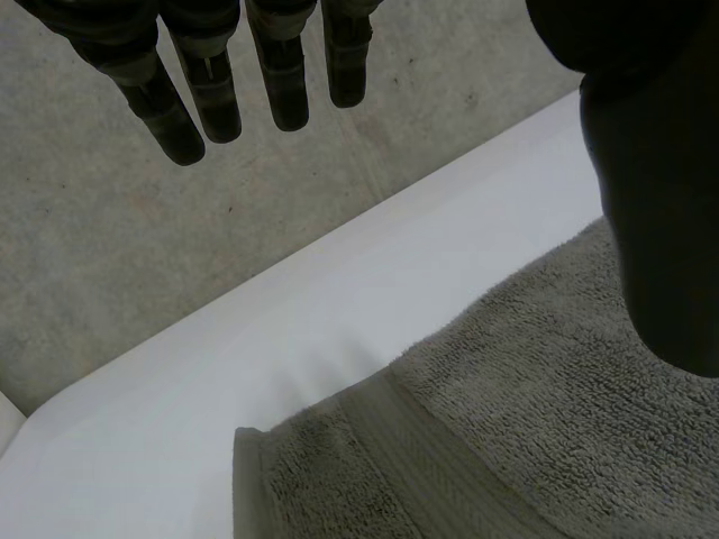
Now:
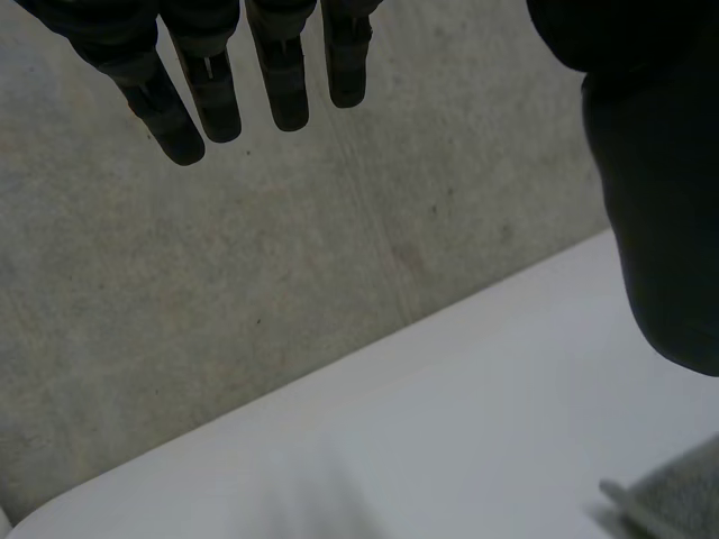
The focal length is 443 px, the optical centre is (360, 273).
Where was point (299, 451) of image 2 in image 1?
[283, 314]
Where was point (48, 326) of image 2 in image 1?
[16, 230]
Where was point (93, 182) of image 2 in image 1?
[28, 71]
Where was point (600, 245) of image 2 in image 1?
[565, 106]
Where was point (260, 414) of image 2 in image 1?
[243, 295]
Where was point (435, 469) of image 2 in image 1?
[407, 302]
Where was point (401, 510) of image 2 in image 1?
[378, 334]
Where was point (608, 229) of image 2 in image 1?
[573, 91]
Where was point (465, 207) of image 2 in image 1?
[428, 76]
